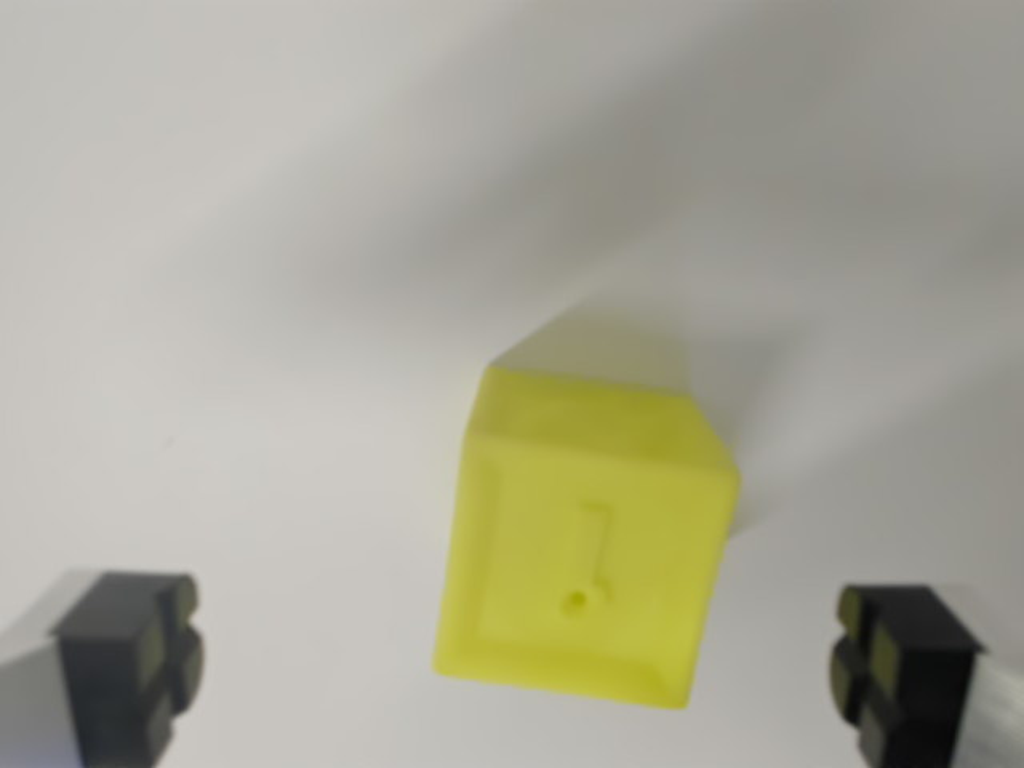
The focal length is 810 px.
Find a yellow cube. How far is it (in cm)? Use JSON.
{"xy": [599, 487], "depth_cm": 15.9}
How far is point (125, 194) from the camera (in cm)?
19.5
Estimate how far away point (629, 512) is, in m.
0.160
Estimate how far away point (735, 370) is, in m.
0.208
